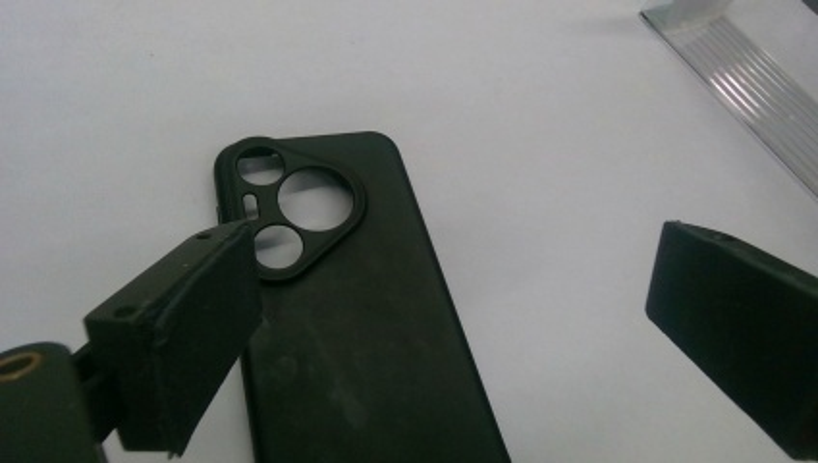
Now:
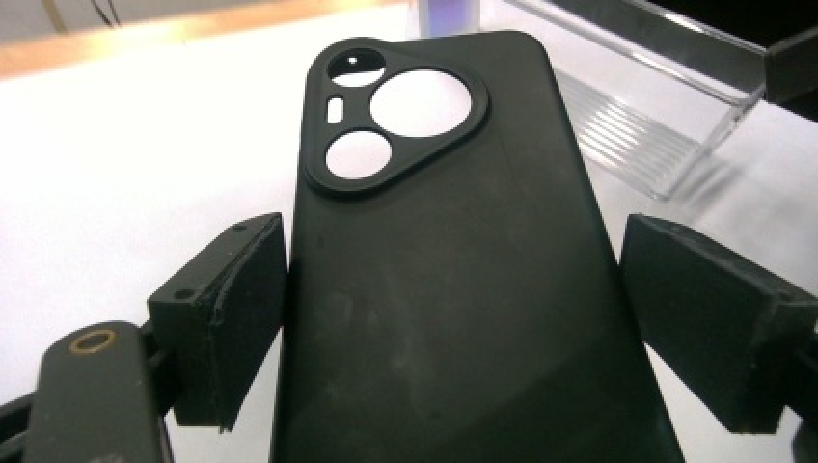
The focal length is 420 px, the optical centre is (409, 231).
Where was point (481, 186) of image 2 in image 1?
moved
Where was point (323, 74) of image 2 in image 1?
moved
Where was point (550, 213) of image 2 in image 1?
moved
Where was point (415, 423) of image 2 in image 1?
moved
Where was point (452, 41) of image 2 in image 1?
moved
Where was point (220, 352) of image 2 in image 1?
on the gripper
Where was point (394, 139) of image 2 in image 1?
moved
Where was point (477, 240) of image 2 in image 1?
moved
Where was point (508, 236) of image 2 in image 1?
moved
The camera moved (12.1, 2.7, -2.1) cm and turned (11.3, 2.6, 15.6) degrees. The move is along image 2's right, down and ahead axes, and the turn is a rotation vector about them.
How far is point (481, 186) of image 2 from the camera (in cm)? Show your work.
In image 1: it moved, so can't triangulate
Depth by eye ≈ 9.8 cm
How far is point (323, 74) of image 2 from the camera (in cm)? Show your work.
In image 1: it moved, so can't triangulate
Depth by eye ≈ 12.2 cm
